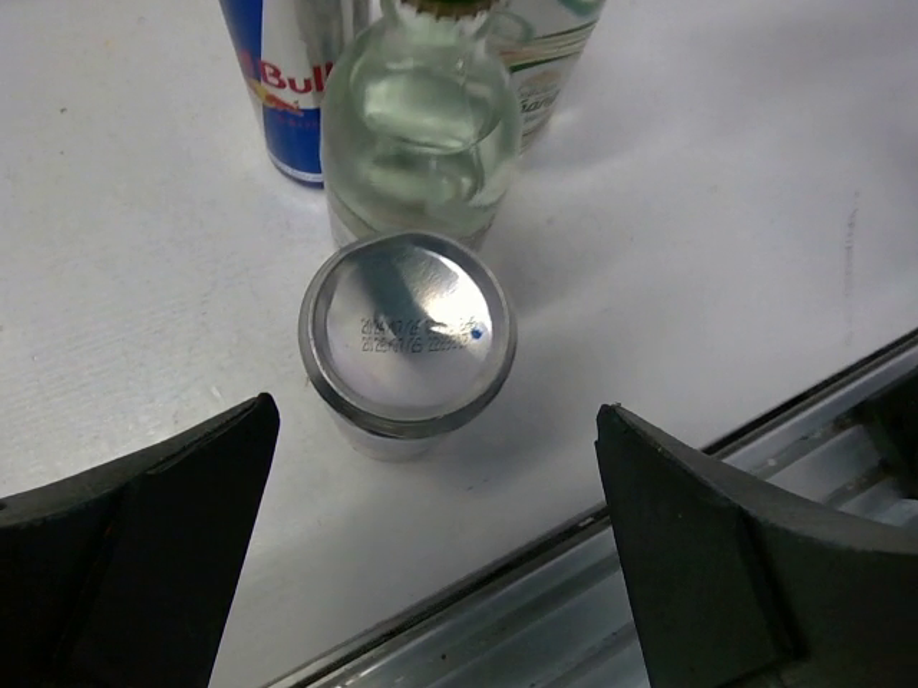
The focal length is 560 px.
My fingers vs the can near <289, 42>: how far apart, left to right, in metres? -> It comes to 0.052 m to the left.
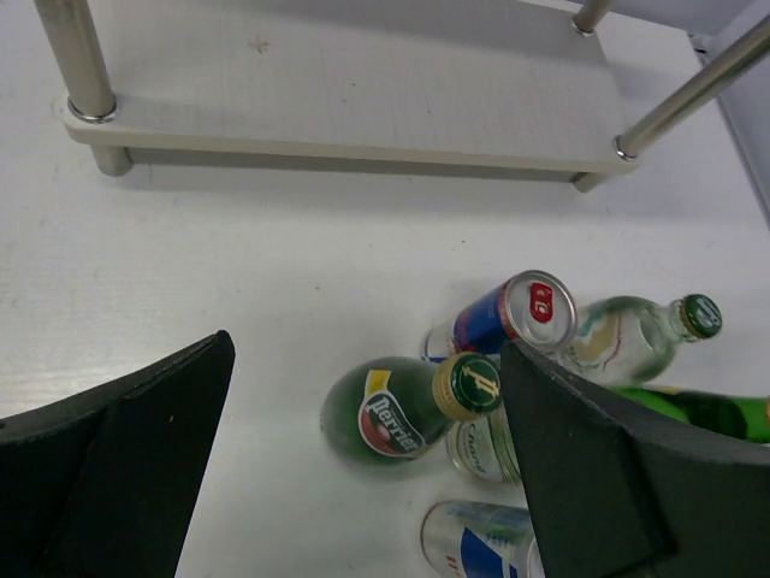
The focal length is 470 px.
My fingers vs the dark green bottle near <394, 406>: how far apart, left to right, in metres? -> It comes to 0.011 m to the right.
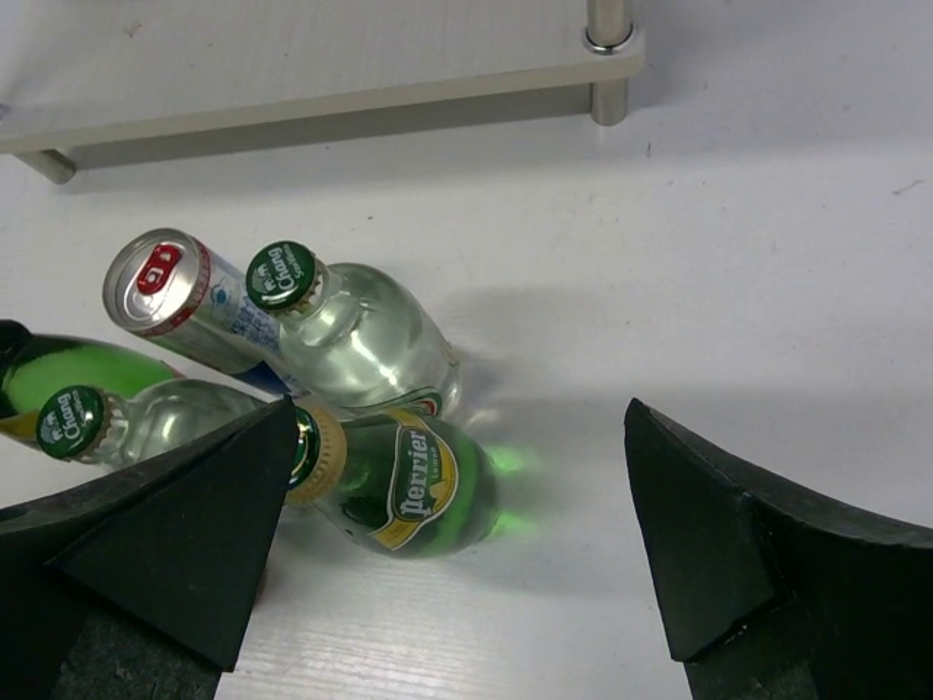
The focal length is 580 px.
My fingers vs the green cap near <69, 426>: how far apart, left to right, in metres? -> It comes to 0.139 m to the left.
